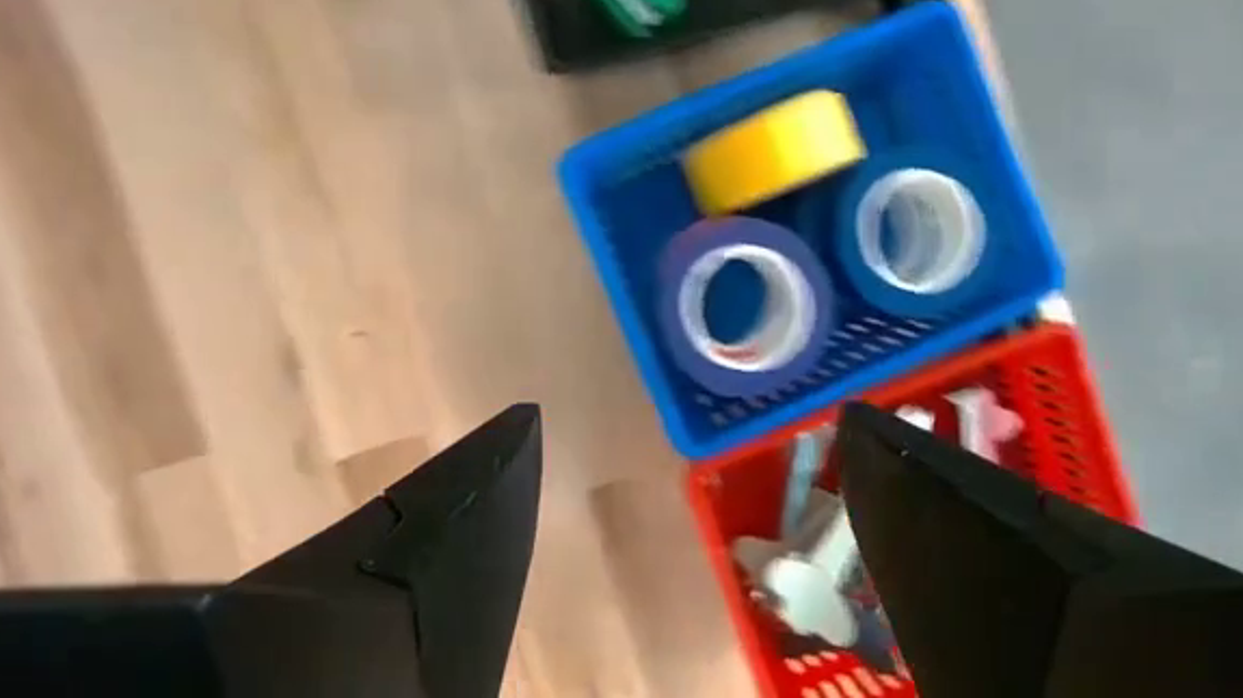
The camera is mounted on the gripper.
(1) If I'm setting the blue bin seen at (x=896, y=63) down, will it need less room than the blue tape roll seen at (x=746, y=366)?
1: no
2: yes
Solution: 1: no
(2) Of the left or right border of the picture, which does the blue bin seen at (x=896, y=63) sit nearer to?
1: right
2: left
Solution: 1: right
